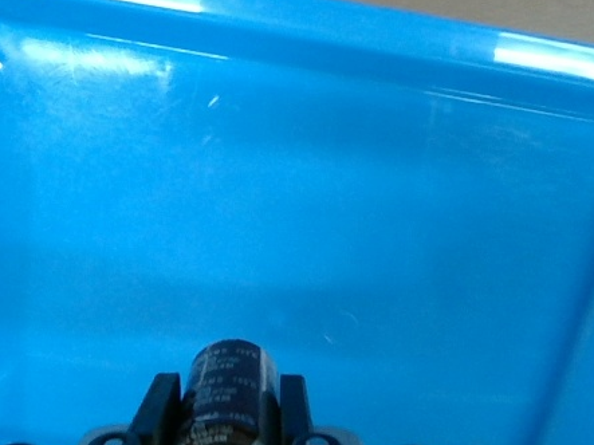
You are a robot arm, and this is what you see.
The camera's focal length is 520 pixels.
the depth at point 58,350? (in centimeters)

Looks like 23.4 cm.

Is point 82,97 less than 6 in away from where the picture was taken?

No

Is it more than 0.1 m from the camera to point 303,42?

Yes

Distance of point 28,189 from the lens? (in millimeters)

It's about 212 mm away.

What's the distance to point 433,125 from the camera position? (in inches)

8.7 in, roughly.

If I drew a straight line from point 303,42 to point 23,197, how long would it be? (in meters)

It's about 0.133 m.

